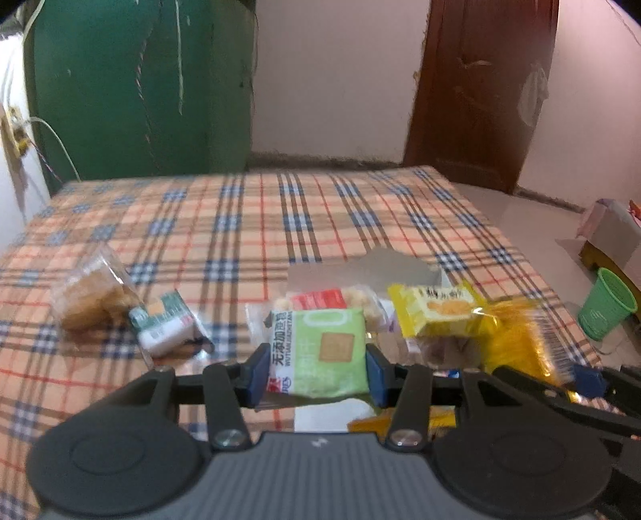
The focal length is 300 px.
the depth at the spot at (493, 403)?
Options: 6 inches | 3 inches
3 inches
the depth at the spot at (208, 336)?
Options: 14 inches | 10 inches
10 inches
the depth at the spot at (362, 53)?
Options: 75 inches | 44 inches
44 inches
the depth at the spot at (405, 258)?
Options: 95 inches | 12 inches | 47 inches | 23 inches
12 inches
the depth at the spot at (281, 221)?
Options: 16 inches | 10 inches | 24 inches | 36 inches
16 inches
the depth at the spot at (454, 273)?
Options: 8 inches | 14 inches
14 inches
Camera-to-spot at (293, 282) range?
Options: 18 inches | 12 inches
12 inches
